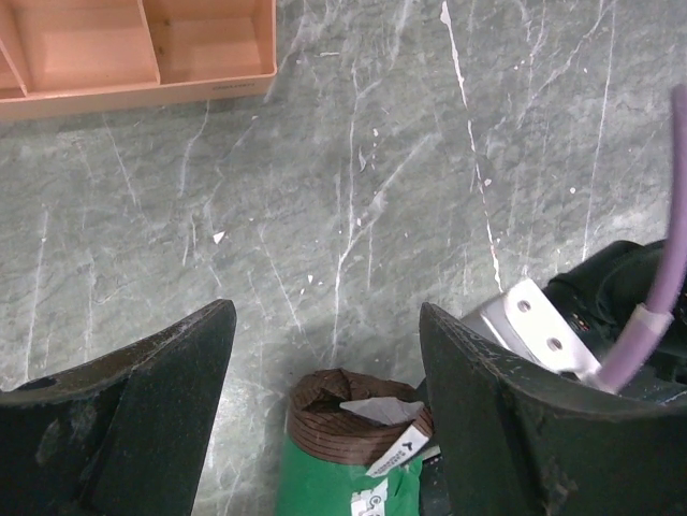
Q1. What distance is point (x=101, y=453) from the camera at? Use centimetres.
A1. Roughly 7 centimetres.

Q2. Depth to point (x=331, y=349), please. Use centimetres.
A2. 38 centimetres or so.

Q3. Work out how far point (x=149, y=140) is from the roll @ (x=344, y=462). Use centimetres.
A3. About 28 centimetres.

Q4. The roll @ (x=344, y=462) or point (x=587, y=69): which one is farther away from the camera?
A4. Point (x=587, y=69) is further.

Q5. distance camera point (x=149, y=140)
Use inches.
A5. Maybe 13 inches.

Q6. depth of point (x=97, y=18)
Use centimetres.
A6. It's about 28 centimetres away.

